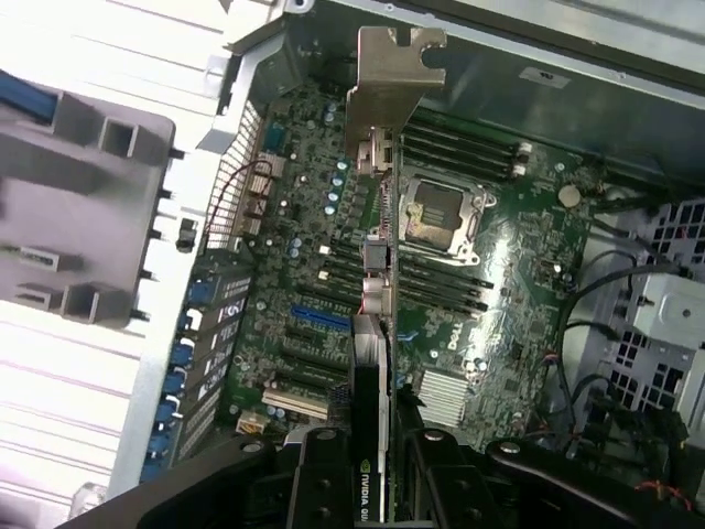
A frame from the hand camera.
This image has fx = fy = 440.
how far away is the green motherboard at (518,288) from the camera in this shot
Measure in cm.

40 cm.

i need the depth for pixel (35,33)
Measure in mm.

408 mm.

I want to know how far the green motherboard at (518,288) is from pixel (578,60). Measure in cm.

20 cm.

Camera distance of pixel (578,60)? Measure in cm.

25 cm.

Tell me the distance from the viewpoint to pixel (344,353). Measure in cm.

40 cm.

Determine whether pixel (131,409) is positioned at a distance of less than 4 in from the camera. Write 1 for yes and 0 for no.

0

